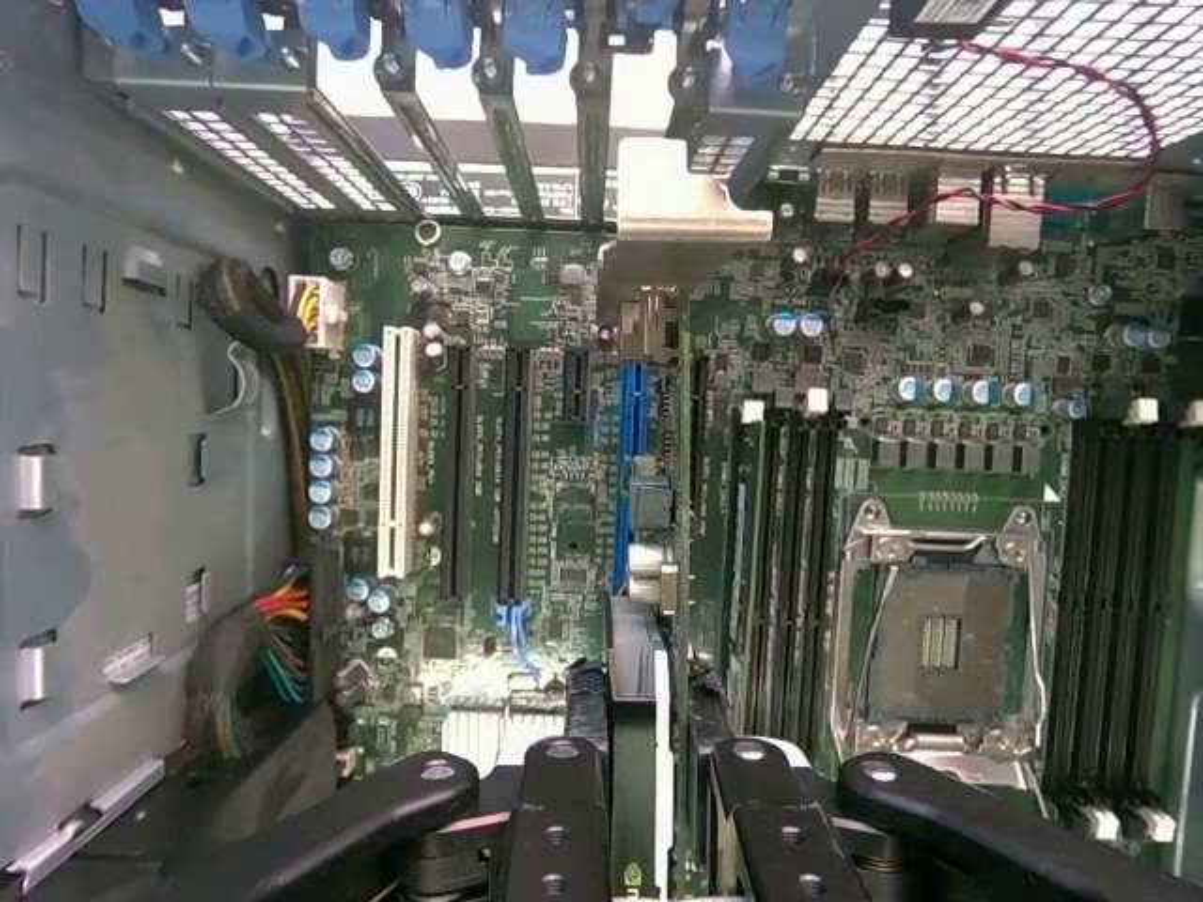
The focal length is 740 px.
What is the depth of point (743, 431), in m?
0.263
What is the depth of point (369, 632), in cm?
26.8
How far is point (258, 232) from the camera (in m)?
0.233
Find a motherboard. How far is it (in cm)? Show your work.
Location: (916, 451)
Endpoints: (314, 502), (1182, 539)
Apparent size = √((1182 - 314)² + (539 - 502)²) = 869 px
True size ≈ 31.4 cm
Depth = focal length × true size / apparent size = 740 × 31.4 / 869 = 26.7 cm
